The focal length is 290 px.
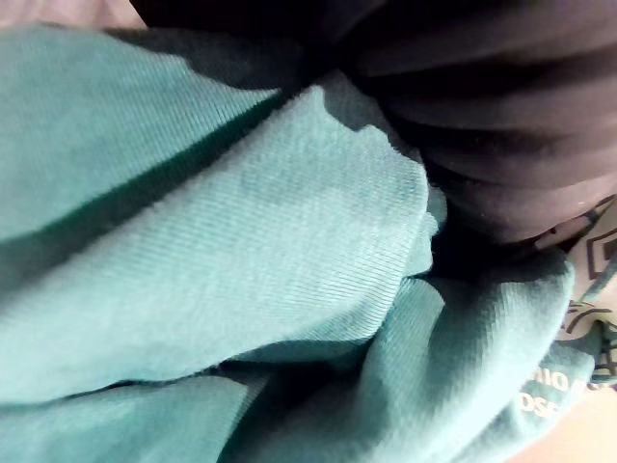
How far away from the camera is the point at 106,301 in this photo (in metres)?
0.038

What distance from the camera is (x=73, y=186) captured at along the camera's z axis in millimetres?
41

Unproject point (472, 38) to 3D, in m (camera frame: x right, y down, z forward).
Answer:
(0.035, -0.045, 0.065)

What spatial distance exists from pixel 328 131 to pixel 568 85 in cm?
5.6

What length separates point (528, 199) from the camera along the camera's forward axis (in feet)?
0.192

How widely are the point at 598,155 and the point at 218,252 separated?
100 millimetres

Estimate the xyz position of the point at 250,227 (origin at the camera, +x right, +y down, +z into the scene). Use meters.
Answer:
(-0.010, -0.002, 0.043)

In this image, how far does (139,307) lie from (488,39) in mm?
85

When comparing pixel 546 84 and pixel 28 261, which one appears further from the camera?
pixel 546 84

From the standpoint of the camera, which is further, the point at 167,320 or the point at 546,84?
the point at 546,84

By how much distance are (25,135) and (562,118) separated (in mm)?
105

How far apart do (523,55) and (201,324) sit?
0.085m

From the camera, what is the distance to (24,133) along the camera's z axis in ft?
0.129

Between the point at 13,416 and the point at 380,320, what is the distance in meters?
0.063

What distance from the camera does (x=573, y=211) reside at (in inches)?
2.40

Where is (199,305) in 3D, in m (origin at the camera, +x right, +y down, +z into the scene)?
(-0.017, 0.010, 0.043)

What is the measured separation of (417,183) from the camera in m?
0.057

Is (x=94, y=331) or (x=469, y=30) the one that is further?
(x=469, y=30)

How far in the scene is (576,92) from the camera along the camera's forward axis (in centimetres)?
6.5

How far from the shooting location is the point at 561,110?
68mm

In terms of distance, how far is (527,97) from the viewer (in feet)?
0.224
